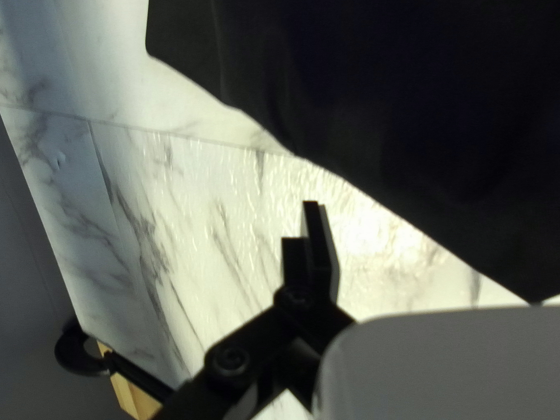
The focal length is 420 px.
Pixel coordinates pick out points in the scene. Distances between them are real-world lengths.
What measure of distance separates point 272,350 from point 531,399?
52 mm

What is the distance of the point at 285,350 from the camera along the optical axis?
0.332 ft

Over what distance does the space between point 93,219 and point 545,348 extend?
406 mm

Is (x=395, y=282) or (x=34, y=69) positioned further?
(x=34, y=69)

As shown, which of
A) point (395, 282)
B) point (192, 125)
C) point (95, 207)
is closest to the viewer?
point (395, 282)

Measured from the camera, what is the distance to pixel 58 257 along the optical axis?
0.502 metres

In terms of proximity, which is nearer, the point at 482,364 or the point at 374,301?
the point at 482,364

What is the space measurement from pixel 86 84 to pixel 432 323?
0.325m

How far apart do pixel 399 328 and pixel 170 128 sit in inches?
9.69

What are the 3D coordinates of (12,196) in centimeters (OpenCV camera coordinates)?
(-30.7, -1.5, 47.9)

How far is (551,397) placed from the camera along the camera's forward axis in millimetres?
66

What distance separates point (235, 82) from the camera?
0.219 m

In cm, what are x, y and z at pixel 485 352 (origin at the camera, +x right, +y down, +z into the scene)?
(3.5, 2.5, 7.4)

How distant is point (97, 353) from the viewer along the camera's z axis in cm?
55.1

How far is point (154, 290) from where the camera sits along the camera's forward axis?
402 mm

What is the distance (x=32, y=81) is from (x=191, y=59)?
0.208 metres

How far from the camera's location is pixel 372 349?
75 mm

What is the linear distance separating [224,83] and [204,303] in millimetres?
202

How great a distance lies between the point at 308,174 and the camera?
241 mm

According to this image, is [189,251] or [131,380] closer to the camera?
[189,251]

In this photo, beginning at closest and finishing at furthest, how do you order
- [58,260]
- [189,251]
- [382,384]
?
[382,384] → [189,251] → [58,260]

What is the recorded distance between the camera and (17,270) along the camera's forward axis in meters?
0.504

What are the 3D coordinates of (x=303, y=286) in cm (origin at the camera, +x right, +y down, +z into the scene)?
(0.6, 2.0, 11.0)
